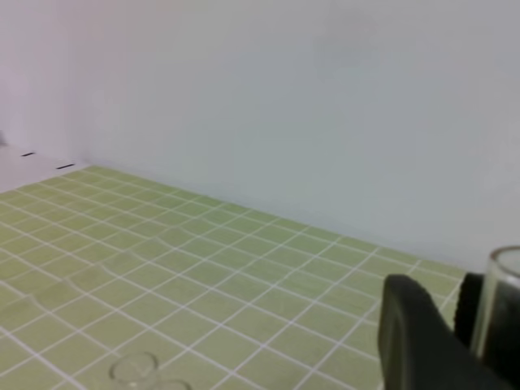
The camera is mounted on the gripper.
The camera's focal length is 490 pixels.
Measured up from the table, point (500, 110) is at 16 cm.
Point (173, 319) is 0 cm above the table.
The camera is 25 cm above the table.
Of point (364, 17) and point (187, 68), point (187, 68) is lower.
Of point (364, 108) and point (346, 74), point (364, 108) is lower.
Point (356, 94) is 16 cm above the table.
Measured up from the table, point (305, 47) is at 21 cm.
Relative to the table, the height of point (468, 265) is 0 cm.
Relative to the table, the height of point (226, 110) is 13 cm.
